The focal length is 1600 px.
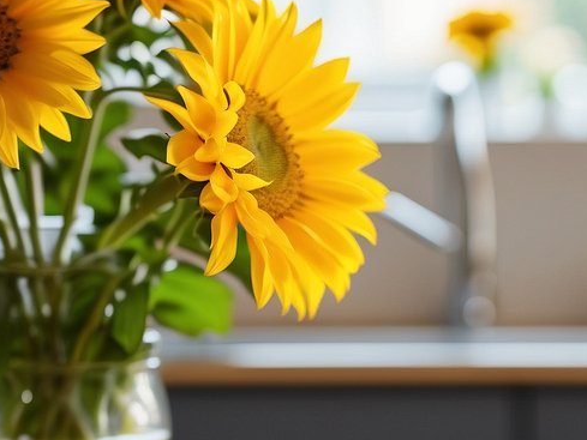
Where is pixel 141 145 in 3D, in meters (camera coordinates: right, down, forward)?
(-0.08, -0.04, 0.88)

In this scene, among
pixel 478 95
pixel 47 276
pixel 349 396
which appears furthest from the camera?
pixel 478 95

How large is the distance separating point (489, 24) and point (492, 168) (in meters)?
0.34

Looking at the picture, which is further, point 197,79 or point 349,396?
point 349,396

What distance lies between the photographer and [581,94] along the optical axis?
300 cm

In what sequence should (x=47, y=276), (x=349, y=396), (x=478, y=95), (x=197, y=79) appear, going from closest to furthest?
(x=197, y=79) < (x=47, y=276) < (x=349, y=396) < (x=478, y=95)

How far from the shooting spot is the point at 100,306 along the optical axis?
90 centimetres

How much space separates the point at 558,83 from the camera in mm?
2997

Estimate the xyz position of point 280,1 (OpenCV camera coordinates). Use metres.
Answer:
(-0.02, -0.41, 3.07)

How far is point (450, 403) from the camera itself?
215 cm

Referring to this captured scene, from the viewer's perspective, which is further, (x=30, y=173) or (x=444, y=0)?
(x=444, y=0)

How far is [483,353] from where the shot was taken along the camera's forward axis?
97.7 inches

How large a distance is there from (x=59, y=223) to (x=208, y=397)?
1250mm

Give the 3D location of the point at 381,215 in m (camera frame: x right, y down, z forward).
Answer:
(0.15, -0.01, 2.66)

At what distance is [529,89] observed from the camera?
117 inches

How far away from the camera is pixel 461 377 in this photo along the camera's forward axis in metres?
2.13

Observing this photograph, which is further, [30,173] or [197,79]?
[30,173]

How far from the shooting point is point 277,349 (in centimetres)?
255

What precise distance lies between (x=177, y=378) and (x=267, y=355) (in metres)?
0.25

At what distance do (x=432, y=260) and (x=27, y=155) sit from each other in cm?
196

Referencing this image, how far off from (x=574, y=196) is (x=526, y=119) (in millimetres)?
206

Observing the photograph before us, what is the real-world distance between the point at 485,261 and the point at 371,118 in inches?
21.0

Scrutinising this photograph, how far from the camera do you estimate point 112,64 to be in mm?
921
